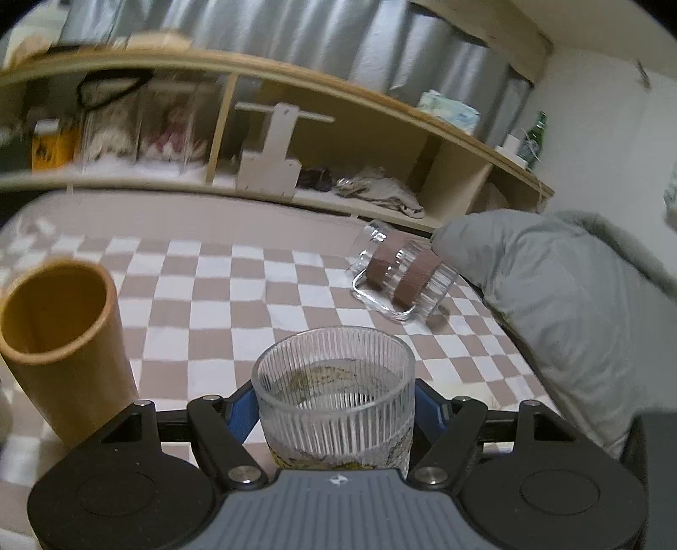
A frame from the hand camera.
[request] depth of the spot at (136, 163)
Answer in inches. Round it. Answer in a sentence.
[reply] It's roughly 23 inches from the lens.
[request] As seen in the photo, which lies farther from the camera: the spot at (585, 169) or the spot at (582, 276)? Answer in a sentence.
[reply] The spot at (585, 169) sits farther back.
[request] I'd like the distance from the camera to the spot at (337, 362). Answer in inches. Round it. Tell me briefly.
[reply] Somewhere near 6 inches.
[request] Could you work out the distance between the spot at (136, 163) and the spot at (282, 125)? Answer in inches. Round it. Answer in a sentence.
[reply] My estimate is 14 inches.
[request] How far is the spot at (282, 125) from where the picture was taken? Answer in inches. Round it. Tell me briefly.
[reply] Estimated at 22 inches.
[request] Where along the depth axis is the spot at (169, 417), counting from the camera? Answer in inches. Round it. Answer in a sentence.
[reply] The spot at (169, 417) sits about 4 inches away.
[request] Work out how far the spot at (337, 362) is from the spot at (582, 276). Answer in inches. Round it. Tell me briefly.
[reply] Straight line: 25 inches.
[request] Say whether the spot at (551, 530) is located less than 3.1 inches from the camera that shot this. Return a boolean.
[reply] True
